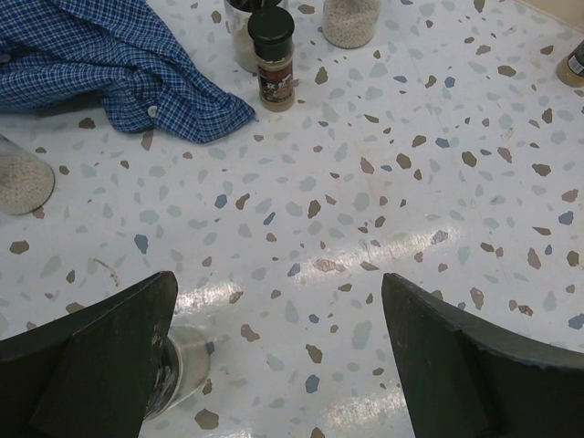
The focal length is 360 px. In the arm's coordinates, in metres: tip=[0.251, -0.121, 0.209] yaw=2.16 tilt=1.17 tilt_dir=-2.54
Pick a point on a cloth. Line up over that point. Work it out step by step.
Cloth: at (66, 49)
Where the gripper would land: (291, 315)
Offset right in the image ~ -0.232 m
Offset up in the image ~ 0.262 m
Image right, in the arm's axes = (cos(yaw), sin(yaw)) = (cos(2.16), sin(2.16)) = (-0.556, 0.831)
Image up, in the arm's axes = (-sin(yaw), cos(yaw)) = (-0.831, -0.556)
Move = offset right * image right + offset up * image up = -0.232 * (-0.556, 0.831) + 0.262 * (-0.831, -0.556) = (-0.089, -0.338) m
New position = tip + move = (0.251, -0.121) + (-0.089, -0.338) = (0.162, -0.459) m
Length of the move = sqrt((-0.089)**2 + (-0.338)**2) = 0.350 m
Lined up to begin with (within 0.02 m)? 0.350 >= 0.02, so no
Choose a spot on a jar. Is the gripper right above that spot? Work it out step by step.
Jar: at (349, 20)
Where the gripper would land: (291, 315)
Offset right in the image ~ 0.066 m
Offset up in the image ~ 0.312 m
Image right, in the arm's axes = (cos(yaw), sin(yaw)) = (cos(2.16), sin(2.16)) = (-0.556, 0.831)
Image up, in the arm's axes = (-sin(yaw), cos(yaw)) = (-0.831, -0.556)
Move = offset right * image right + offset up * image up = 0.066 * (-0.556, 0.831) + 0.312 * (-0.831, -0.556) = (-0.296, -0.119) m
New position = tip + move = (0.251, -0.121) + (-0.296, -0.119) = (-0.045, -0.240) m
Length of the move = sqrt((-0.296)**2 + (-0.119)**2) = 0.319 m
Lined up (within 0.02 m)? 0.319 >= 0.02, so no
